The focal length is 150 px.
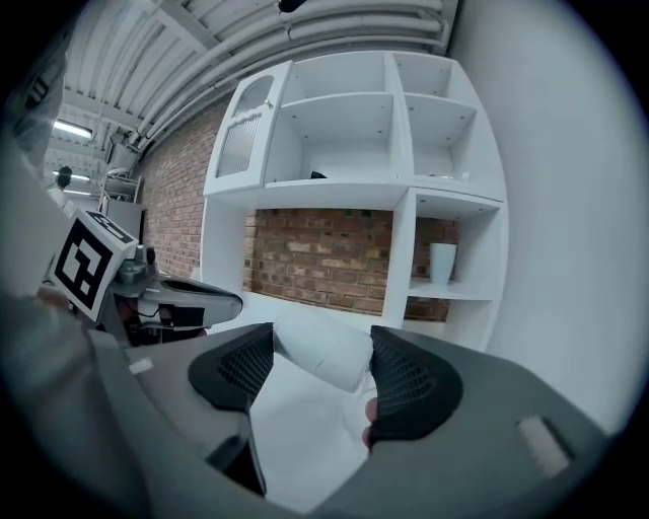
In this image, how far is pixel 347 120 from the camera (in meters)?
0.47

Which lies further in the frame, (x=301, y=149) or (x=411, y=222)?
(x=301, y=149)

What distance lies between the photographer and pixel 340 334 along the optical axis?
0.09m

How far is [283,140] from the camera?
485mm

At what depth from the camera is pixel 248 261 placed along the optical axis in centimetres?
81.9

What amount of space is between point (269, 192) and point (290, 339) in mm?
478

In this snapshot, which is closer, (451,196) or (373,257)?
(451,196)

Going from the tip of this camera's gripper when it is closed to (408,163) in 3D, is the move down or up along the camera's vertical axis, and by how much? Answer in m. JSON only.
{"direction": "up", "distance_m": 0.278}

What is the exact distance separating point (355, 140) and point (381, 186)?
400 millimetres

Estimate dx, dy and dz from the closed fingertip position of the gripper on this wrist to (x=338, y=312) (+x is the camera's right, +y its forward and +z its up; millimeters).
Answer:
(60, 509, -198)

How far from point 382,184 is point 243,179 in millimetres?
412

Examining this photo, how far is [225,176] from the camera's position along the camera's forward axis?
451 mm

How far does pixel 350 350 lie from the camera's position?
0.07 metres

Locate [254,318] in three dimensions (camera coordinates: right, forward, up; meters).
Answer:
(-0.334, 0.644, -0.308)

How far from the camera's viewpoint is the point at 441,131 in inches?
16.18

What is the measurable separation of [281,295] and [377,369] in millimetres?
759

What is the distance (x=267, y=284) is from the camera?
0.79 m

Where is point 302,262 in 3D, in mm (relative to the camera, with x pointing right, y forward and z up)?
(-111, 738, -44)

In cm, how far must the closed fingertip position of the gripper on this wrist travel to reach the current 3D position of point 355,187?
36.4

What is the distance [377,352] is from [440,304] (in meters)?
0.73

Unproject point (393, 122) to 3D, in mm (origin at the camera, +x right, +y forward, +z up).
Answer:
(222, 381, 424)

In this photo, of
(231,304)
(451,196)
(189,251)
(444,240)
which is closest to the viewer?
(231,304)

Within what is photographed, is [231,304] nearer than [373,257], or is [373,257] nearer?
[231,304]

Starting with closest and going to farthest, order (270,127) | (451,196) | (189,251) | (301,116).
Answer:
(451,196)
(270,127)
(301,116)
(189,251)

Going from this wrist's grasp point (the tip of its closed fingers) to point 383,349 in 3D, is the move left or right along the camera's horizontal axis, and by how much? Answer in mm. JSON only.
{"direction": "right", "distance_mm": 38}

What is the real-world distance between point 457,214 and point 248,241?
966 millimetres

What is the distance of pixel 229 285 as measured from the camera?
0.66 meters
